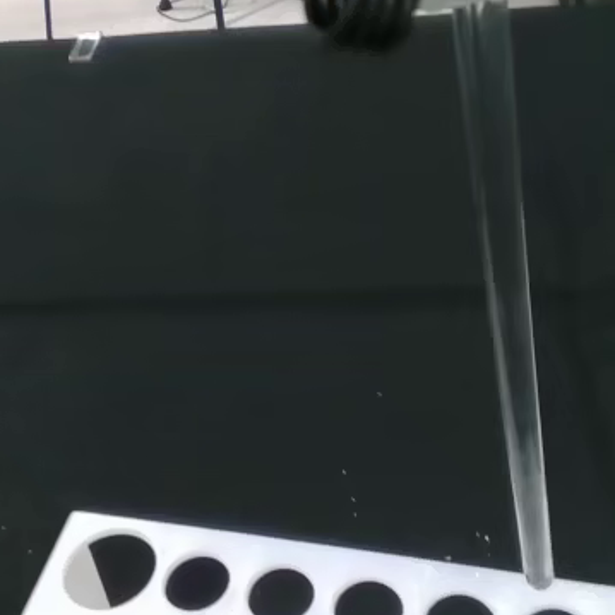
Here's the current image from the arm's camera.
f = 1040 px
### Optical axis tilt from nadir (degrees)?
48°

